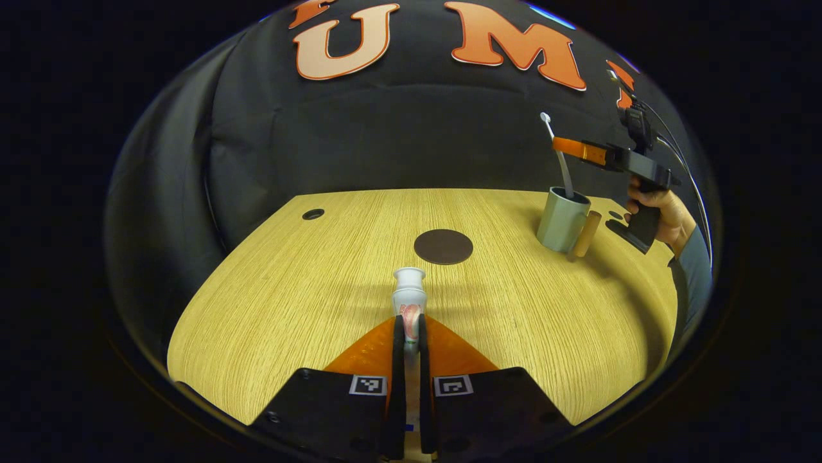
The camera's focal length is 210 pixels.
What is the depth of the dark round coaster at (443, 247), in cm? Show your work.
True size ≈ 10.3 cm
Opposite edges: (413, 247), (472, 247)
Size in the image = 472 − 413 = 59 px
Distance = focal length × true size / size in the image = 210 × 10.3 / 59 = 36.7 cm
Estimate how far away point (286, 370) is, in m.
0.158
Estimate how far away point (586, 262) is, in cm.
28.4
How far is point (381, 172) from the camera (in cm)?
53.9
